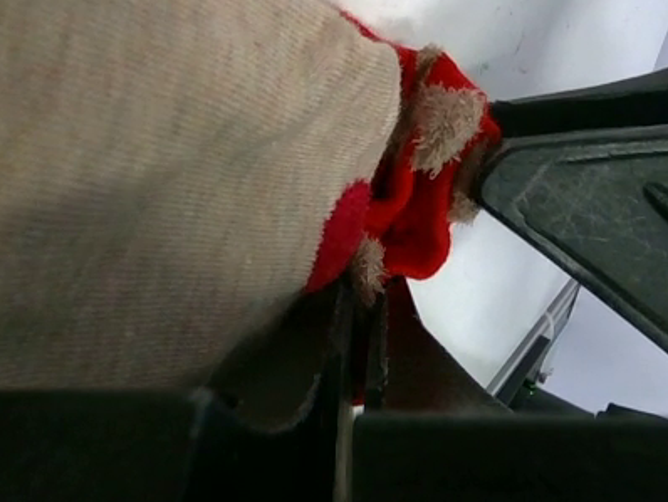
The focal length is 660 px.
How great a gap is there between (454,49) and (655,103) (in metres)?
0.05

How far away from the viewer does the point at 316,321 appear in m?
0.11

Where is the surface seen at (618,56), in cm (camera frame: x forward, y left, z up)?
(40.0, -18.3, 12.5)

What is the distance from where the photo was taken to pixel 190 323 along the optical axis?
8.9 cm

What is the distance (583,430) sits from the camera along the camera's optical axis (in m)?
0.03

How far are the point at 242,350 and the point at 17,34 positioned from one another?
53 mm

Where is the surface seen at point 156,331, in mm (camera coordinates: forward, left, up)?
(86, 22, -10)

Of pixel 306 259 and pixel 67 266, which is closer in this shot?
pixel 67 266

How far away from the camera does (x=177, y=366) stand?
90 millimetres

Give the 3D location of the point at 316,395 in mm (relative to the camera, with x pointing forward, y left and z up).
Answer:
(79, 2, -17)

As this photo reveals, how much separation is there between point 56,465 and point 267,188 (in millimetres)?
62

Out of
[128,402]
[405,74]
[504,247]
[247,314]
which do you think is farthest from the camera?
[504,247]

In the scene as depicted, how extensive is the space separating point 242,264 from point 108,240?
0.068ft

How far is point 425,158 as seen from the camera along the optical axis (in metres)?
0.12

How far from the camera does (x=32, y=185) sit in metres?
0.07

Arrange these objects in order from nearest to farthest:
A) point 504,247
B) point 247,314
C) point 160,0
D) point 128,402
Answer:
point 128,402, point 160,0, point 247,314, point 504,247

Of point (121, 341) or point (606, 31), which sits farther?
point (606, 31)

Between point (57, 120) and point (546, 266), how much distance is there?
44.0 cm

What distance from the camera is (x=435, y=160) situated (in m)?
0.13

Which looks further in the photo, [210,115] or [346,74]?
[346,74]

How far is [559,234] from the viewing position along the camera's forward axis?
0.13 meters

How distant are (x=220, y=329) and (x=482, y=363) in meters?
0.32

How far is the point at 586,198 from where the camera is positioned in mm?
125
